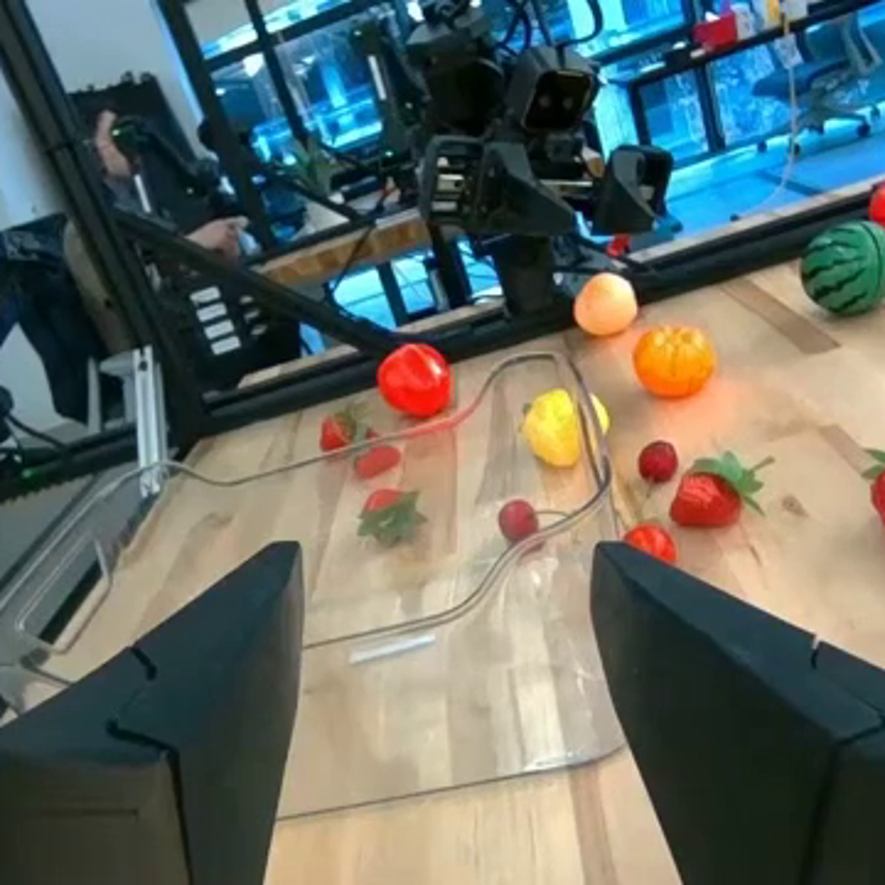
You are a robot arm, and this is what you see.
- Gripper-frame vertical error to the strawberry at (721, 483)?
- down 0.100 m
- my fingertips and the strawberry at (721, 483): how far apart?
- 0.317 m
